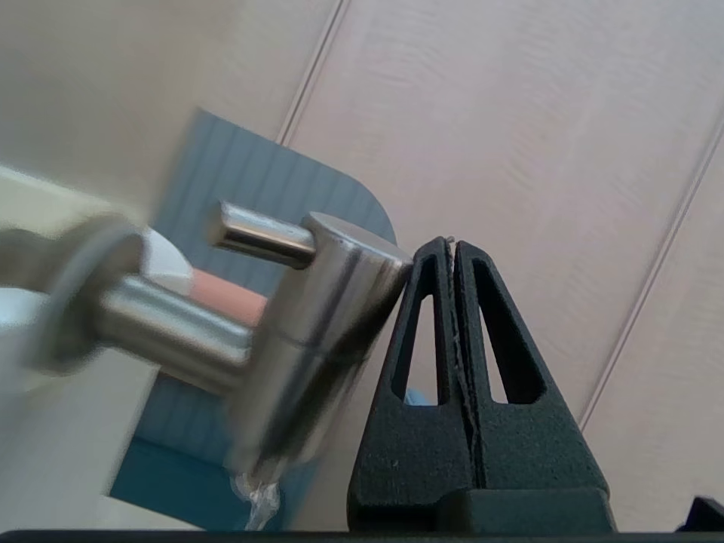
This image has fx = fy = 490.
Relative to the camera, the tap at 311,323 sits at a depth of ten centimetres.
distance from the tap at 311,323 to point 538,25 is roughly one hundred six centimetres
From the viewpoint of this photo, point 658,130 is ninety-nine centimetres away.
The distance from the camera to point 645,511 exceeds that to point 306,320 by ninety-eight centimetres.
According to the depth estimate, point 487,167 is ninety-nine centimetres from the camera.
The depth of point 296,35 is ninety-six centimetres.
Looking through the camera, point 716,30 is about ninety-seven centimetres away.
